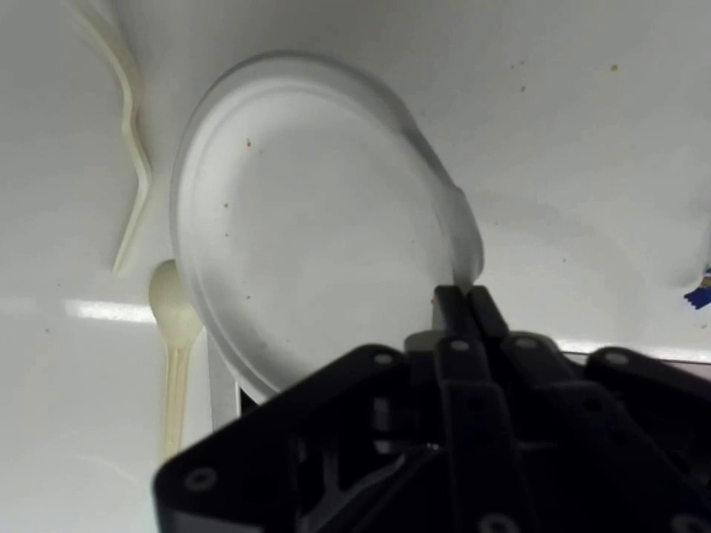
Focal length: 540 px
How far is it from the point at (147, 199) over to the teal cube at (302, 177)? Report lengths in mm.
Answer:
I can't see the teal cube here.
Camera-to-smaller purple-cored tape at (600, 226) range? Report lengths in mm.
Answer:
No smaller purple-cored tape in view, so I can't say.
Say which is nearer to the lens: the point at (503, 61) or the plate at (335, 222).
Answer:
The plate at (335, 222)
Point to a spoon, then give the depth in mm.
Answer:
(178, 312), 309 mm
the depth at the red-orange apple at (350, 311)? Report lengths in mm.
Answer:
I can't spot any red-orange apple.
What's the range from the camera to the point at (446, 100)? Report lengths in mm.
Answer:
260 mm
